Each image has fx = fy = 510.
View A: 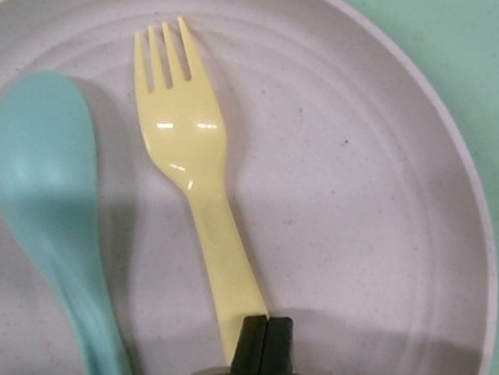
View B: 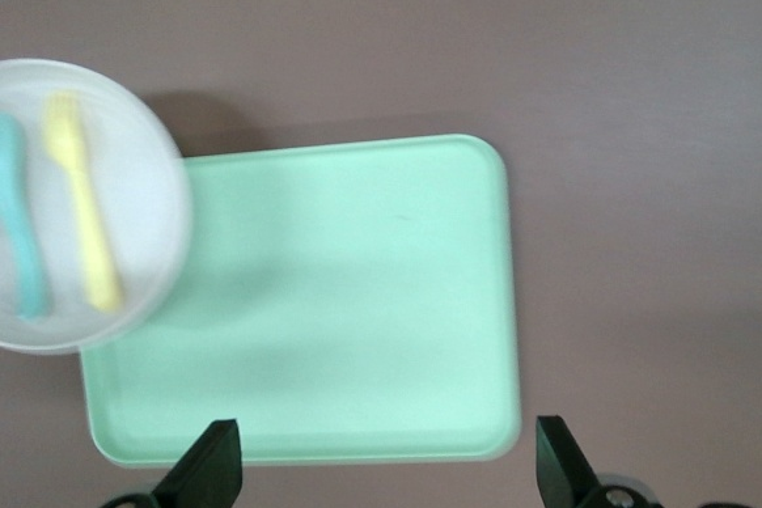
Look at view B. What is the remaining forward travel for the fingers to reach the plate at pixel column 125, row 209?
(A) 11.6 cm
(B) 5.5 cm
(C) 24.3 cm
C
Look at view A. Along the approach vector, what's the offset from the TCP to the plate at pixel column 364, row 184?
1.0 cm.
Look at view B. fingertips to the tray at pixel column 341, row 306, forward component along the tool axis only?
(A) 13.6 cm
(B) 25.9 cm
B
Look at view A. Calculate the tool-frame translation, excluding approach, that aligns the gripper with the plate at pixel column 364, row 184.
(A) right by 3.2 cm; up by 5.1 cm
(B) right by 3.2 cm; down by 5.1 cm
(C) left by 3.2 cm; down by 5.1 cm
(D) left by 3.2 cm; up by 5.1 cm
A
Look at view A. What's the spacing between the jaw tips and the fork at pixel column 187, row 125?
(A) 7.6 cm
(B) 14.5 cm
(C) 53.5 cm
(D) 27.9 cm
A
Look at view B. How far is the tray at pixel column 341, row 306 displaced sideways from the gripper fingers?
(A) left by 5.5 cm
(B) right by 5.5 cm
A
